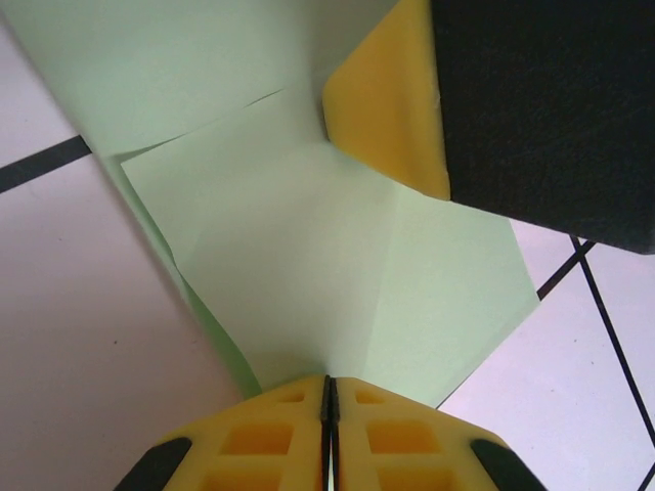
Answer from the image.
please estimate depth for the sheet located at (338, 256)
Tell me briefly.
In this image, the depth of the sheet located at (338, 256) is roughly 10.2 centimeters.

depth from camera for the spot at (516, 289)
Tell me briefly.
Measured from the camera, the spot at (516, 289) is 13.1 centimeters away.

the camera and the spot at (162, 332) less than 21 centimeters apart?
Yes.

